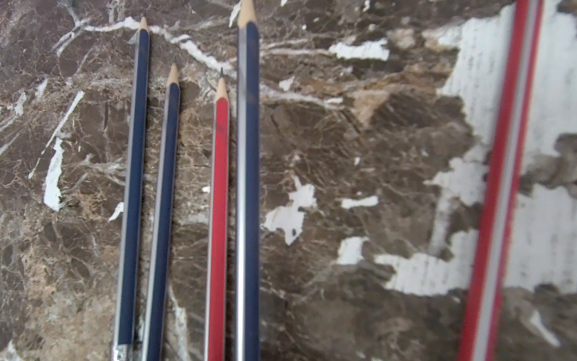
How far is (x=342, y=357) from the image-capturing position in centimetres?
9.4

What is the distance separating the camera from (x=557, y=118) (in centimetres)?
10.8

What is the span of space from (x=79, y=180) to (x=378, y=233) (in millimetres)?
142

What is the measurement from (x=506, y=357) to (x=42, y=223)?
0.190 meters

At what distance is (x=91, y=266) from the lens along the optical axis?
0.125 metres

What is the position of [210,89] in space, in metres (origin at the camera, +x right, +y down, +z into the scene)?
(-0.038, -0.040, 0.147)

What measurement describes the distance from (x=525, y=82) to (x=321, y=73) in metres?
0.066

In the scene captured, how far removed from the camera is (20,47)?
0.210 m

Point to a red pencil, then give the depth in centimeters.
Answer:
(495,222), 9.6 centimeters

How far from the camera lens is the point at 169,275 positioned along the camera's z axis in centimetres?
11.5

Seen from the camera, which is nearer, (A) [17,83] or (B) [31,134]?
(B) [31,134]

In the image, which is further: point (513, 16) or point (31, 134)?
point (31, 134)

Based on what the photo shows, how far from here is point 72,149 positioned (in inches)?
6.13

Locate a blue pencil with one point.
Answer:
(248,165)

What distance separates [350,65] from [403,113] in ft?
0.097

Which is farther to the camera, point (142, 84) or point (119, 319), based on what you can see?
point (142, 84)

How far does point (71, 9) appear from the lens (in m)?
0.208

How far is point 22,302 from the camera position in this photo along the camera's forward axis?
12.6 cm

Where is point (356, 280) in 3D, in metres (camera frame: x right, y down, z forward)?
(0.021, 0.030, 0.101)
